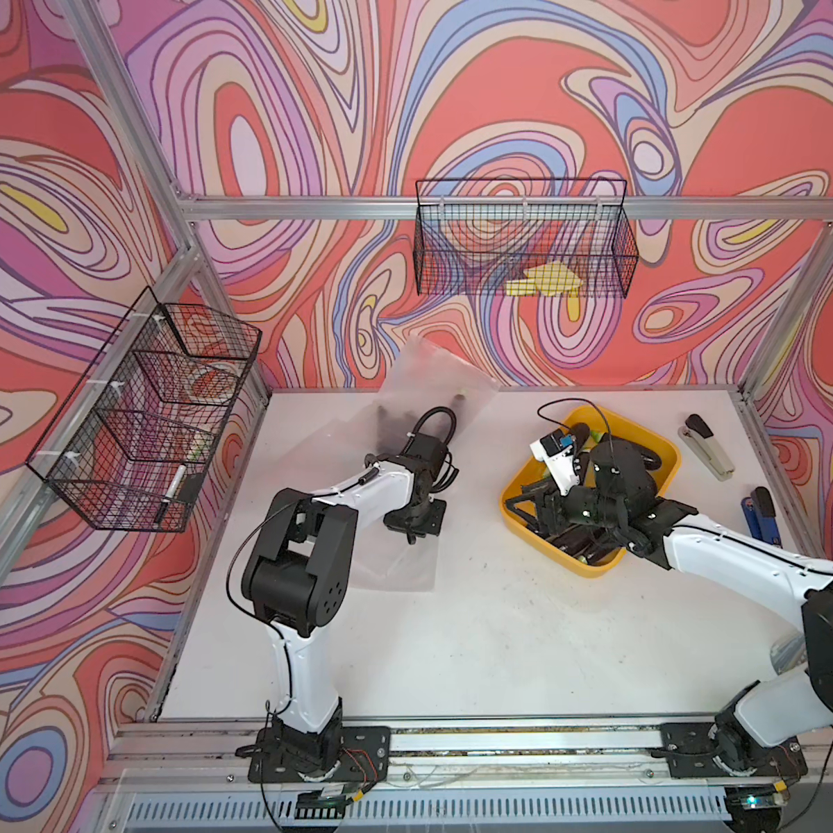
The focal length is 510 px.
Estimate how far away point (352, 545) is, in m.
0.547
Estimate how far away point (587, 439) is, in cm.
110.9
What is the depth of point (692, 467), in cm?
109.4
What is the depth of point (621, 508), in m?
0.668
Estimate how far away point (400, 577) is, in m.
0.926
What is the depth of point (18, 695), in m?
0.607
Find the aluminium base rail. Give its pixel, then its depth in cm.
(143, 759), 75.8 cm
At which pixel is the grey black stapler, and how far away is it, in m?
(694, 434), 1.097 m
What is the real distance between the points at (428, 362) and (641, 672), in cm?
76.6
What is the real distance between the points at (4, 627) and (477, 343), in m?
0.910
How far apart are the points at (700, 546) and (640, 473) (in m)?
0.124
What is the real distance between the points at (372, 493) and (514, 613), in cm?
40.9
